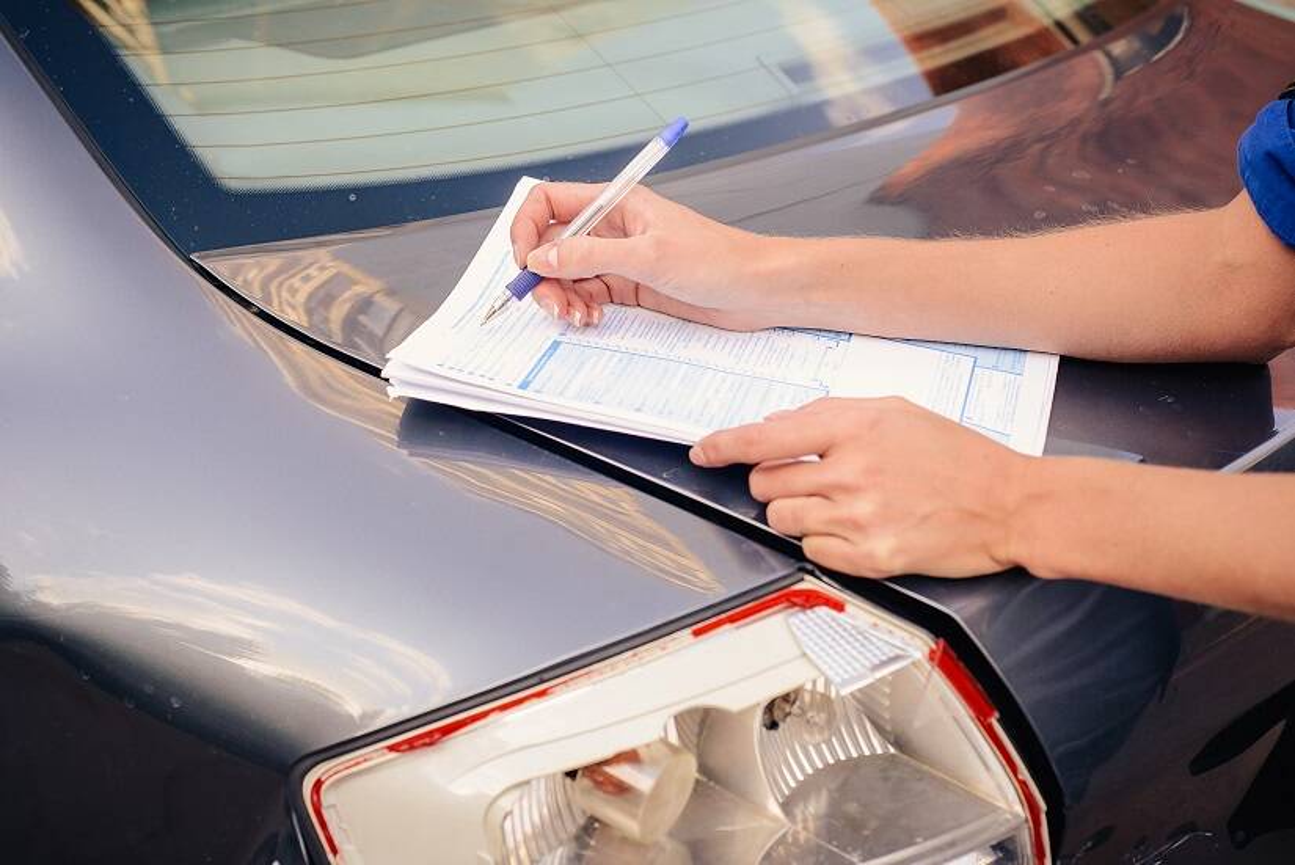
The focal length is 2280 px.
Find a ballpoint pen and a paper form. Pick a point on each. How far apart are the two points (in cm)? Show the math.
Ballpoint pen: at (595, 209), depth ≈ 106.5 cm
Paper form: at (694, 368), depth ≈ 101.8 cm
Gap across the image ≈ 8.8 cm
Depth gap = 106.5 - 101.8 = 4.7 cm
Distance = √(gap across the image² + depth gap²) = √(8.8² + 4.7²) = 10.0 cm
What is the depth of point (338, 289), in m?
1.01
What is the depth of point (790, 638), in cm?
89.2
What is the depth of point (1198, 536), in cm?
89.3
